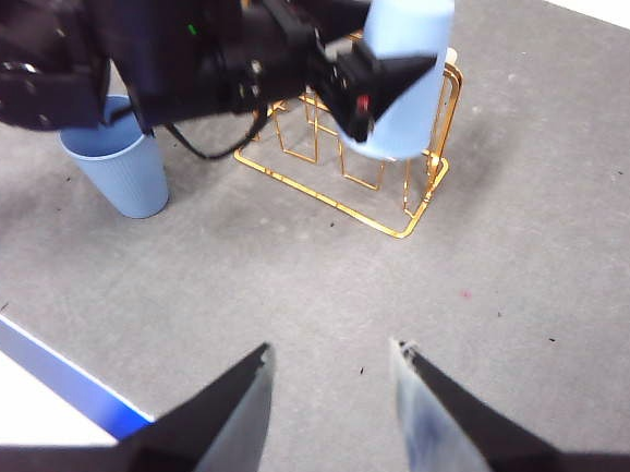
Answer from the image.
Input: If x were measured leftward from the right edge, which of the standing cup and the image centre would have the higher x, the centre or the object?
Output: the object
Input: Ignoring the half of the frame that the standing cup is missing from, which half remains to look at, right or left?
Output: left
